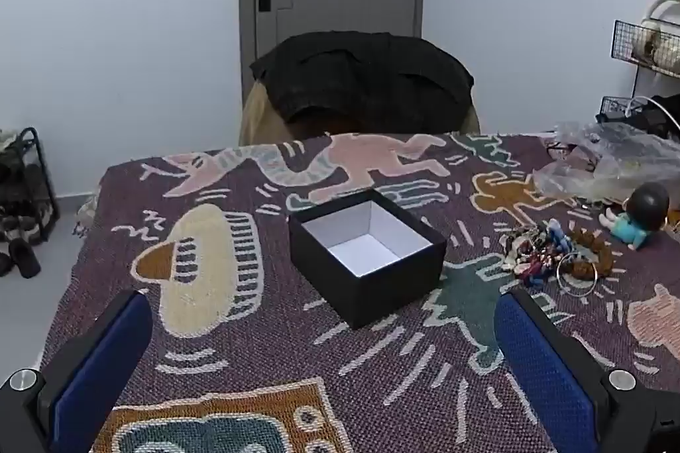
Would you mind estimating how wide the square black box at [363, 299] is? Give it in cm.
12.2 cm

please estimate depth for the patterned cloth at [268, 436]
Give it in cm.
23.5 cm

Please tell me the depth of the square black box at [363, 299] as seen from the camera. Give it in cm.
32.1 cm

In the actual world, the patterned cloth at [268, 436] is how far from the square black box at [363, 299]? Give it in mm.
135 mm

